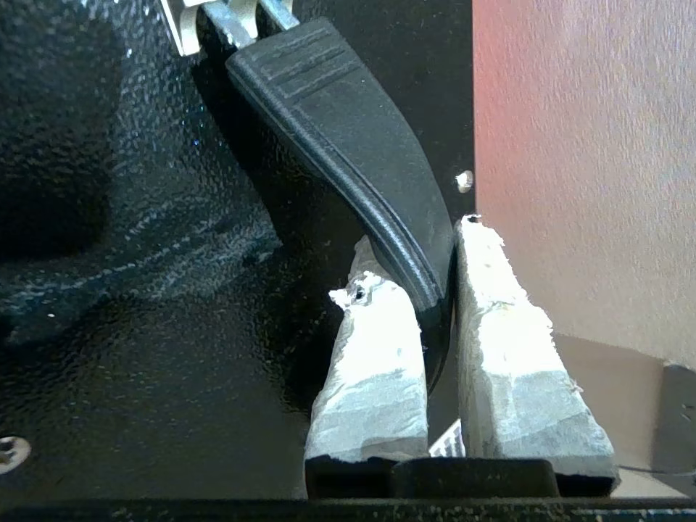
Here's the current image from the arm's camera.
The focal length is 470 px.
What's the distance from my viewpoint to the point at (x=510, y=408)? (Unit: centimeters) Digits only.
7.5

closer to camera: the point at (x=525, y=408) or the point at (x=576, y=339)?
point at (x=525, y=408)

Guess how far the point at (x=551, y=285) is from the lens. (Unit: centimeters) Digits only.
43.1

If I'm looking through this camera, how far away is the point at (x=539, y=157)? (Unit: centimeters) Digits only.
36.7

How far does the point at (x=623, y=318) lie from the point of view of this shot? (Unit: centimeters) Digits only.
39.1

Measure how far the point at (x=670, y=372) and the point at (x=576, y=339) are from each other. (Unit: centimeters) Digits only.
8.5

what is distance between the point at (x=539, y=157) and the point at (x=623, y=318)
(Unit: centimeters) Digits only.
16.3

